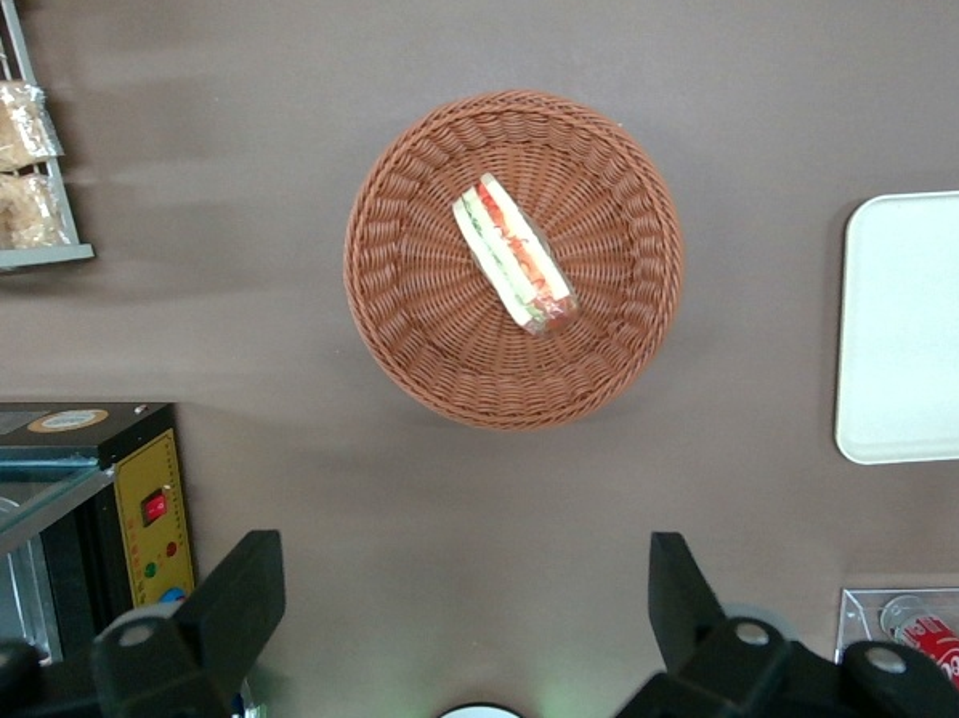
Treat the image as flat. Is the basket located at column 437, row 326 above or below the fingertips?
above

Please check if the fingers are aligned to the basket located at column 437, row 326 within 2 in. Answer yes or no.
no

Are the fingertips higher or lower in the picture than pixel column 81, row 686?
higher

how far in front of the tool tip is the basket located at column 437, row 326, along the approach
43.9 cm

